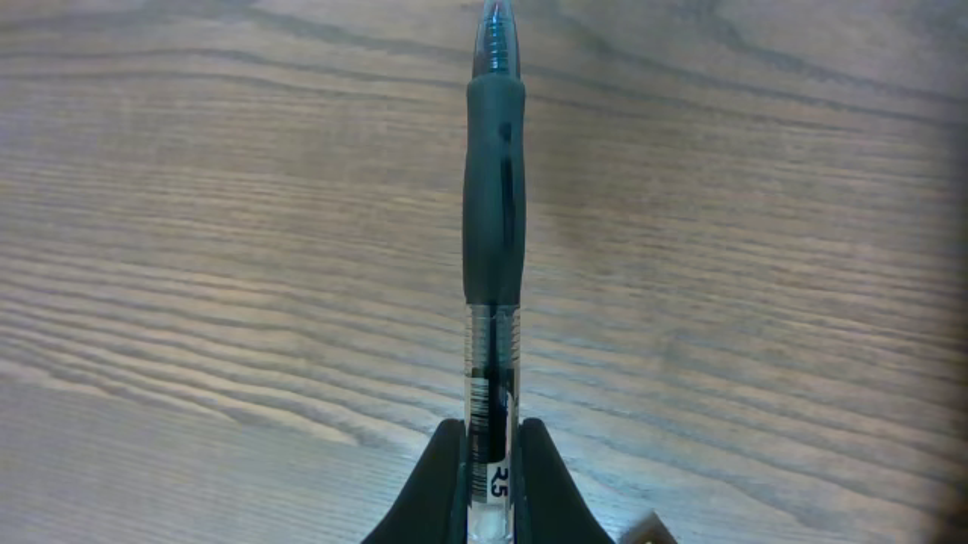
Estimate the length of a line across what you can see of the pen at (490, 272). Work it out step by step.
True span ≈ 1.0 cm
Edge pixels: (463, 272), (521, 272)
Span in the image = 521 − 463 = 58 px
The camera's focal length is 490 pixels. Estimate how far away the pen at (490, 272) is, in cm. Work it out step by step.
Depth = focal length × true span ÷ span in the image = 490 × 1.0 ÷ 58 = 8.4 cm
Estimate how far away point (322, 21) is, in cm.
28.6
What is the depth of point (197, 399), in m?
0.28
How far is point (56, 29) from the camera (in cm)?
31.8
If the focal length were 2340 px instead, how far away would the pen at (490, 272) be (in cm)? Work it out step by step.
Depth = focal length × true span ÷ span in the image = 2340 × 1.0 ÷ 58 = 40.3 cm
